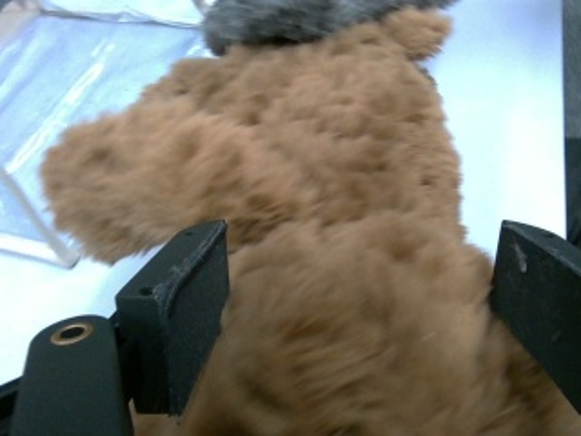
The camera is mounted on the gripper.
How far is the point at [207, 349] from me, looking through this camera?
8.8 cm.
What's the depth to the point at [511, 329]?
8.8 cm.
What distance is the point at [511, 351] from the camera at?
8.7 cm.
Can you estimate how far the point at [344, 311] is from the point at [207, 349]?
3.1 cm.
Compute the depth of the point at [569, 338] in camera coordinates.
6.8 cm.
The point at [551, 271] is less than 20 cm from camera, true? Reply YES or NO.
YES.
